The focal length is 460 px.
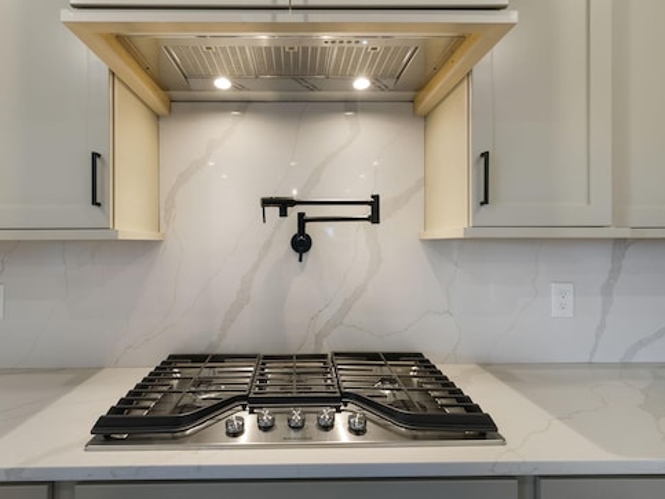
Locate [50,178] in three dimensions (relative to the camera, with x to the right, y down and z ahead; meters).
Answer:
(-0.72, -0.18, 1.14)

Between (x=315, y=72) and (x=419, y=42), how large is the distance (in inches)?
12.9

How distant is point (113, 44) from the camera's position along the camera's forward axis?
41.1 inches

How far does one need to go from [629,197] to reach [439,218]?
50 cm

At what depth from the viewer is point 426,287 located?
1.56 m

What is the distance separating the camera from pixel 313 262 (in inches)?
60.7

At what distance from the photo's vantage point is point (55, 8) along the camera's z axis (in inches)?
45.1

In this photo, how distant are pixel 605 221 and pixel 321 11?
90 cm

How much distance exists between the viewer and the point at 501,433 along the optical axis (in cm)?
97

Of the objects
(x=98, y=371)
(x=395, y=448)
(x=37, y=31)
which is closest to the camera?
(x=395, y=448)

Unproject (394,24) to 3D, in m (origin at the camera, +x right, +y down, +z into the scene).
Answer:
(0.13, -0.47, 0.98)

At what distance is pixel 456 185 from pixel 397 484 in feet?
2.53

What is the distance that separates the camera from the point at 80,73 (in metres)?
1.14

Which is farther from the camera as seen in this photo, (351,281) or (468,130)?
(351,281)

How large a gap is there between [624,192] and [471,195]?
1.47 feet

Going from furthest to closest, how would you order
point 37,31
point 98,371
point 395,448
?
point 98,371
point 37,31
point 395,448

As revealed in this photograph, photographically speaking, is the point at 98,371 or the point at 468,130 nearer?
the point at 468,130

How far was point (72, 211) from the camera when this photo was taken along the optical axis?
1.15 meters

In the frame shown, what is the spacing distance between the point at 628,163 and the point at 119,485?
144 centimetres

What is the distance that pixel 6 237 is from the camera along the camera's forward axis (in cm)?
115

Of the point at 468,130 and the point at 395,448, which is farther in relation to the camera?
the point at 468,130

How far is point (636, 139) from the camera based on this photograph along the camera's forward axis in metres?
1.30

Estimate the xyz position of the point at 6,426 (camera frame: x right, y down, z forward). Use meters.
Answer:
(-0.70, 0.38, 0.96)
